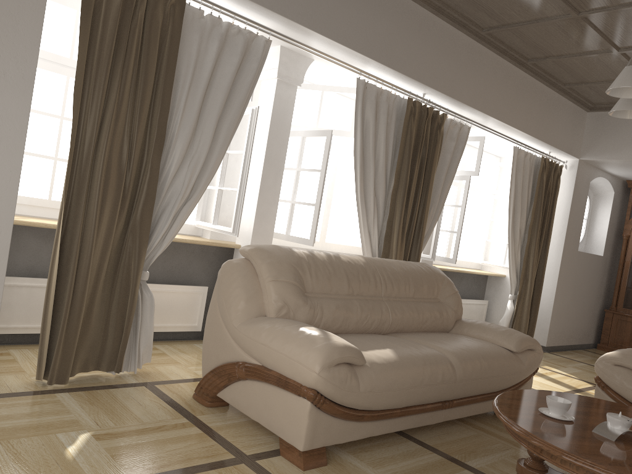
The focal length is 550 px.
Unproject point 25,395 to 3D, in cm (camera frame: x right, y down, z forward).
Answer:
(-142, 78, 267)

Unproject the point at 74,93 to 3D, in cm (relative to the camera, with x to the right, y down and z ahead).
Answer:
(-121, -72, 276)

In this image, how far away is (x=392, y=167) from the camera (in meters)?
4.53

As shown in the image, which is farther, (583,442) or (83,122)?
(83,122)

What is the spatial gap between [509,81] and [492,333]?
8.87ft

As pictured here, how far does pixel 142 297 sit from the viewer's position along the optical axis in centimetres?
326

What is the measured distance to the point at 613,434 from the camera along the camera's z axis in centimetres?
223

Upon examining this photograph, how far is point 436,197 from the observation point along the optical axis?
16.3 ft

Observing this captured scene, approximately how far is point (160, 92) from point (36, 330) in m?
1.69

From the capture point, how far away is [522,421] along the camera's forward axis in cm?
227

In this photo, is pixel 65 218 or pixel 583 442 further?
pixel 65 218

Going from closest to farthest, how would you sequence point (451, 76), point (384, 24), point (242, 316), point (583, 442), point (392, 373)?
point (583, 442) → point (392, 373) → point (242, 316) → point (384, 24) → point (451, 76)

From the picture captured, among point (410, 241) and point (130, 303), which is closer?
point (130, 303)

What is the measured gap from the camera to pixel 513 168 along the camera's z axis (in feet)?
19.0

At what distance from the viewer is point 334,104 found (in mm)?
5202

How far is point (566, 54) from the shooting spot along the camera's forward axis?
487 cm

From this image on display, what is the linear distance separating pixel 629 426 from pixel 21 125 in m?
2.96

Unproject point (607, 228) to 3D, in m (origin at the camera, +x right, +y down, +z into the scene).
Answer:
(3.86, -0.12, 7.26)

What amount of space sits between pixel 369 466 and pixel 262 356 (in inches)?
27.7

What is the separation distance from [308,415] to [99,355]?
4.74ft

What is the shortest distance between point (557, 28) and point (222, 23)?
2.71m

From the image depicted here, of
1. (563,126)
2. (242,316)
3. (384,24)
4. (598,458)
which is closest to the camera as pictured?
(598,458)

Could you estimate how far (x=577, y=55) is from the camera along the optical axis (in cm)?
481
